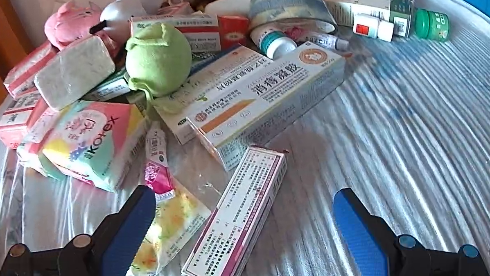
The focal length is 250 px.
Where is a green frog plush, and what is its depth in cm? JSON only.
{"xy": [157, 59], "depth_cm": 20.2}
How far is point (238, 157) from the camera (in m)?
0.189
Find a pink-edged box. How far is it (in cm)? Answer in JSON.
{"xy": [239, 221], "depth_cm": 14.1}
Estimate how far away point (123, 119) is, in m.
0.196
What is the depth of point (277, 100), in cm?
19.0
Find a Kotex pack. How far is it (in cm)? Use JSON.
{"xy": [92, 143], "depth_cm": 17.6}
